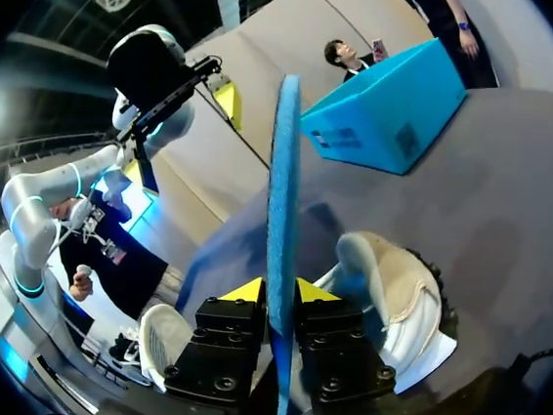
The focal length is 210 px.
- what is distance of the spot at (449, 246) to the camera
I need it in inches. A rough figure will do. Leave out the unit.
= 6
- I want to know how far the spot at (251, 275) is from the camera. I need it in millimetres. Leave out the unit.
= 379
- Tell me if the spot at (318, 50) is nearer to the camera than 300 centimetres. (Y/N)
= Y.
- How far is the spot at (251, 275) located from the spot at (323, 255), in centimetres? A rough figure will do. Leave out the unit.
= 16
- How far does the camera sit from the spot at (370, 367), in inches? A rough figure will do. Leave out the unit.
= 2
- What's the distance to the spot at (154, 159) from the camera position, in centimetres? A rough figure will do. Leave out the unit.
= 170
